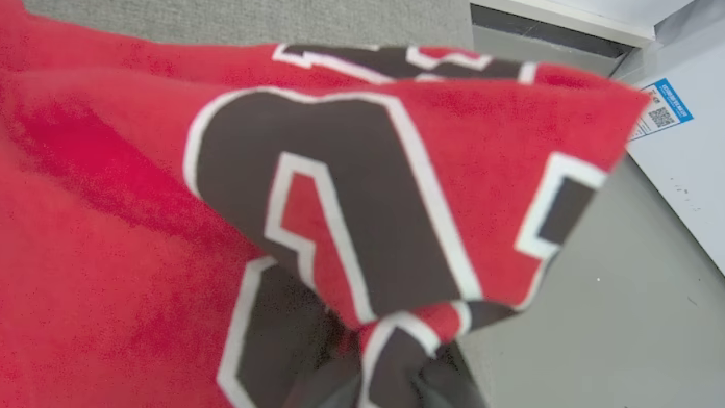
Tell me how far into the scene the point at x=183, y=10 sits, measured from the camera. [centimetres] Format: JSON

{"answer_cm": 20.1}

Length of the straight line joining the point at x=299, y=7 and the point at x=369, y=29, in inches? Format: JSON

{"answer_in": 1.3}

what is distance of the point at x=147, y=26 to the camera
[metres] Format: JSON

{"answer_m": 0.194}

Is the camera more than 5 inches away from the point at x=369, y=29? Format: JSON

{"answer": true}

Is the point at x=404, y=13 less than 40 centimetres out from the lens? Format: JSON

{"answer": true}

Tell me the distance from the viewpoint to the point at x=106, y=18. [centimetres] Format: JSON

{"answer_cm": 18.8}

